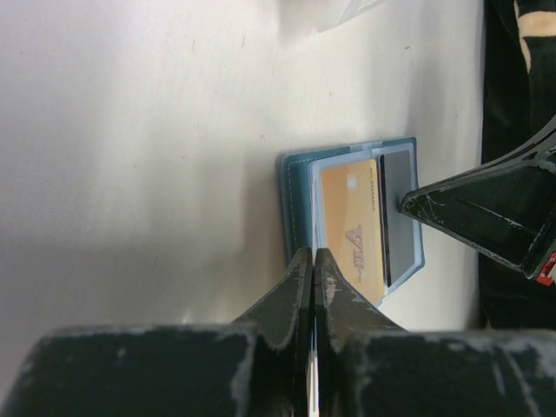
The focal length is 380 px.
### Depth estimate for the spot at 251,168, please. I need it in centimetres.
approximately 15.6 cm

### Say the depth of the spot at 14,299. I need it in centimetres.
approximately 9.8 cm

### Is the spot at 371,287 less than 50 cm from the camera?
yes

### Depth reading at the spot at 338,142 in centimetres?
approximately 20.5 cm

